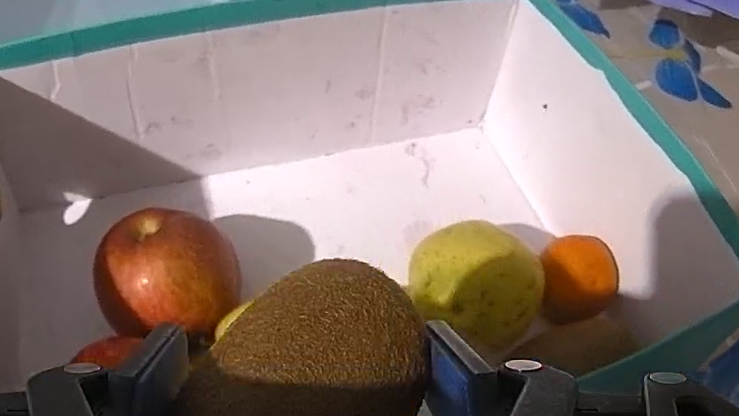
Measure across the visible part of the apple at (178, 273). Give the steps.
Physical size ≈ 6.2 cm
Endpoints: (92, 271), (240, 275)
Size in the image = √((240 − 92)² + (275 − 271)²) = 148 px
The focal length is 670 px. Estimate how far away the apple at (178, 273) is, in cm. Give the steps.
Distance from the camera = focal length × physical size ÷ size in the image = 670 × 6.2 ÷ 148 = 28.1 cm
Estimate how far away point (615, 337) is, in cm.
25.9
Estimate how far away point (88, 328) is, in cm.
29.6
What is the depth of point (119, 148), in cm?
33.2
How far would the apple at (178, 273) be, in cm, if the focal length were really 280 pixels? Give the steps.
Distance from the camera = focal length × physical size ÷ size in the image = 280 × 6.2 ÷ 148 = 11.7 cm
